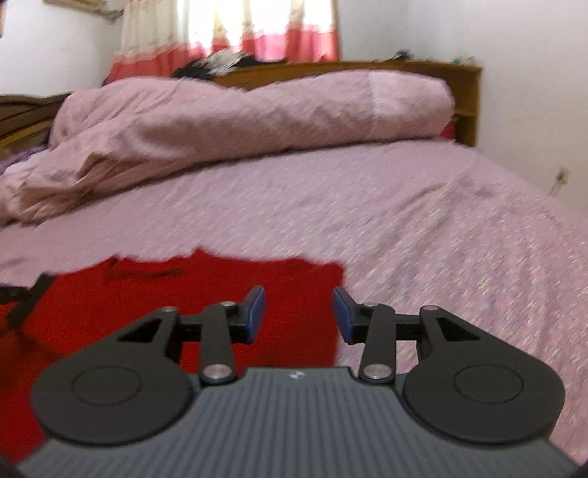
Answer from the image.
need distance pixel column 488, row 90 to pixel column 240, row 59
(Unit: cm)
199.2 cm
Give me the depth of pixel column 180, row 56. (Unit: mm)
1987 mm
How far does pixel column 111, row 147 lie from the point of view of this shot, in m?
0.523 m
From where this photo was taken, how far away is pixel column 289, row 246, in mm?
320 mm
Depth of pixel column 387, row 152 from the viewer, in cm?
58.6 cm
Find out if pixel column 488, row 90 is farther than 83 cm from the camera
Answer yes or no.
yes
